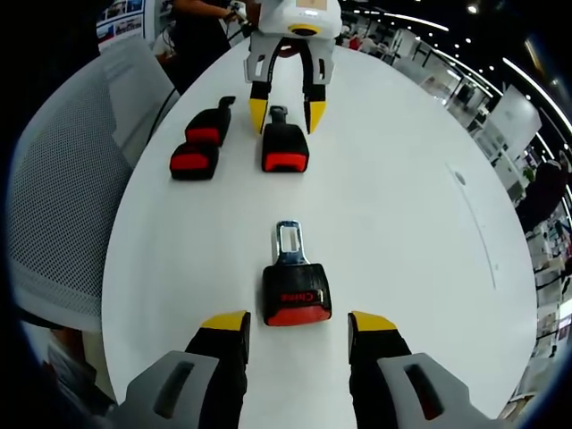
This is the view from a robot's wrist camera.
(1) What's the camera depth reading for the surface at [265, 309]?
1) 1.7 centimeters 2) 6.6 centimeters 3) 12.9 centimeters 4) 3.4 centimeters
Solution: 3
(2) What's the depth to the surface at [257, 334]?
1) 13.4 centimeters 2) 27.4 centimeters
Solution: 1
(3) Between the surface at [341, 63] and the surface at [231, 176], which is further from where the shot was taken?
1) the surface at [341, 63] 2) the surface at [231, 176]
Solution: 1
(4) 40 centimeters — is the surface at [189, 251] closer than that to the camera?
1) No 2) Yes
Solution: 2
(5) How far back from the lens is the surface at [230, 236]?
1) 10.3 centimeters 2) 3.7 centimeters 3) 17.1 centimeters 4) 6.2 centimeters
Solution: 3
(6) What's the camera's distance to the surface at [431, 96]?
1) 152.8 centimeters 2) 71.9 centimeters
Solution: 2
